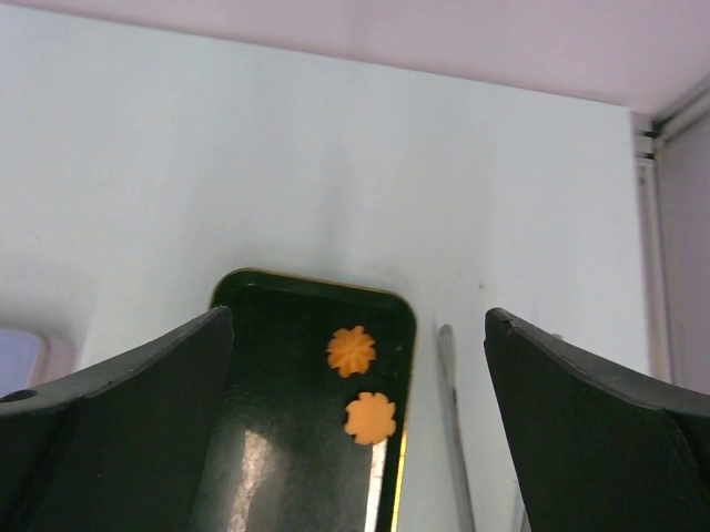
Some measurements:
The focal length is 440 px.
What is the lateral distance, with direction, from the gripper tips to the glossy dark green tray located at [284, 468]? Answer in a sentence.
The lateral offset of the glossy dark green tray located at [284, 468] from the gripper fingertips is 2.4 in to the left.
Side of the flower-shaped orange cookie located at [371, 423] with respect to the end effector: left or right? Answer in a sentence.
The flower-shaped orange cookie located at [371, 423] lies to the gripper's right.
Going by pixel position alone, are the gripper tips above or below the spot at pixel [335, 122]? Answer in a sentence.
The gripper tips appear below the spot at pixel [335, 122] in the photo.
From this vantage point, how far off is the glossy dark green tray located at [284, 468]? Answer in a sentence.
The camera's distance to the glossy dark green tray located at [284, 468] comes out to 14.1 in.
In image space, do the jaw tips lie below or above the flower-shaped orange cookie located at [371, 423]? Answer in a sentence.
The jaw tips appear above the flower-shaped orange cookie located at [371, 423] in the photo.
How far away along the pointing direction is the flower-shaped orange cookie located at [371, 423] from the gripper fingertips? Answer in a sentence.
Moving straight along its axis, the tool tip reaches the level of the flower-shaped orange cookie located at [371, 423] after 1.8 in.
